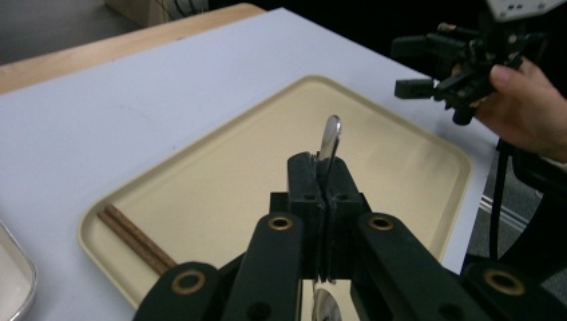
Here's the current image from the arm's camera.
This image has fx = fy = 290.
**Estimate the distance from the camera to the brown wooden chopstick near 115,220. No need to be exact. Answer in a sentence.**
It's roughly 242 millimetres from the lens.

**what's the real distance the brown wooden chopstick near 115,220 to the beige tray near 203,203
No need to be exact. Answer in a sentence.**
I get 74 millimetres.

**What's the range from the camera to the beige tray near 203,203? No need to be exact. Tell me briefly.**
Looks like 274 millimetres.

